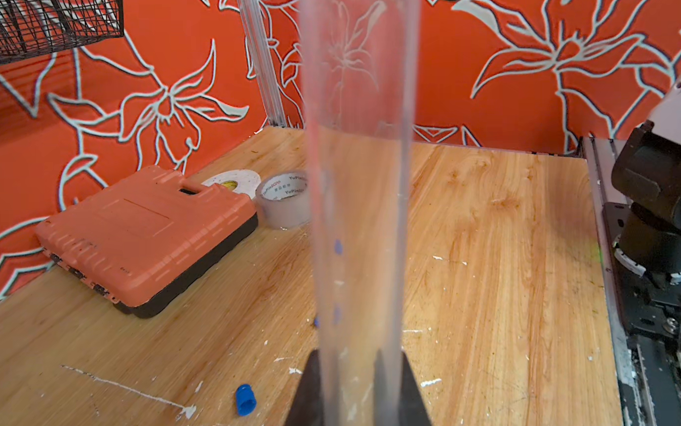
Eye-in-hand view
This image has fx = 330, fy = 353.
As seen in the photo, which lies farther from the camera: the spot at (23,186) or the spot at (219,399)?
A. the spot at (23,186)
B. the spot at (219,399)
A
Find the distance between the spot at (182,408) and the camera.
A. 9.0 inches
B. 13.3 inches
B
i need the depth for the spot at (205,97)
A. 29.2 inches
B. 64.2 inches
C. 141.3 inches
A
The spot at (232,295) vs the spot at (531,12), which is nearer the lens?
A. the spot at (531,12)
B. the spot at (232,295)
B
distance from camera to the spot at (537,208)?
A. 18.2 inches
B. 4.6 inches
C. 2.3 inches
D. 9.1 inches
A
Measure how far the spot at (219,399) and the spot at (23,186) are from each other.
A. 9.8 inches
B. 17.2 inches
B
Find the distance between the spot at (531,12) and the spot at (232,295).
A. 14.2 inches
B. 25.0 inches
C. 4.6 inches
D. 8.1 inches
B
